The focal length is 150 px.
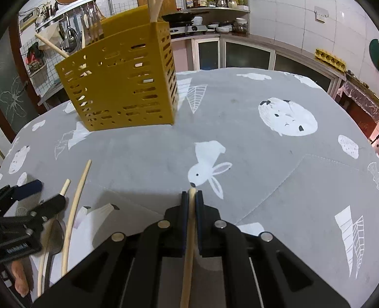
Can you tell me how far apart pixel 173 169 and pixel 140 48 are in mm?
128

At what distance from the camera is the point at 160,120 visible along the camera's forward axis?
190mm

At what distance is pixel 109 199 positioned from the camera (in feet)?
0.418

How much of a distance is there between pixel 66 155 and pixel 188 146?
18.8 cm

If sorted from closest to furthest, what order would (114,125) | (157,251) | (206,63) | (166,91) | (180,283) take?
(157,251) < (180,283) < (166,91) < (114,125) < (206,63)

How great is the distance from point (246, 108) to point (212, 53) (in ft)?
4.181

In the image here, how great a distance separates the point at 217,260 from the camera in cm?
8.9

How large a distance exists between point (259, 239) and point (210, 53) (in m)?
1.436

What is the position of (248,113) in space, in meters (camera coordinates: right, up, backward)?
(0.081, 0.056, -0.190)

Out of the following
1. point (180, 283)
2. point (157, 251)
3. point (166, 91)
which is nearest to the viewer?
point (157, 251)

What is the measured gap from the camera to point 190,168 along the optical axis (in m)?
0.144

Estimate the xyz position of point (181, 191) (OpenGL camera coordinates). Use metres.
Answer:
(-0.008, -0.033, -0.129)

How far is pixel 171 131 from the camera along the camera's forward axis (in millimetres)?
181

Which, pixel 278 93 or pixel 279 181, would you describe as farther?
pixel 278 93

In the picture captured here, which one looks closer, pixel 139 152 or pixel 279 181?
pixel 279 181

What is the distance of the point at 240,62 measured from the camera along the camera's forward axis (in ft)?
3.602

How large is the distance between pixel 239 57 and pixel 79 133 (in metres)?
1.338

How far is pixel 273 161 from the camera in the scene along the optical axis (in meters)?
0.139

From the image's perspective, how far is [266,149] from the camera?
15.0cm

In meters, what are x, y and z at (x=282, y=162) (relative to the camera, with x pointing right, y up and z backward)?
(0.098, -0.009, -0.137)

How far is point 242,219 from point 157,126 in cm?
14.8

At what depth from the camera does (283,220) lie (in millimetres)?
101

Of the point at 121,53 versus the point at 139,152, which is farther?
the point at 139,152
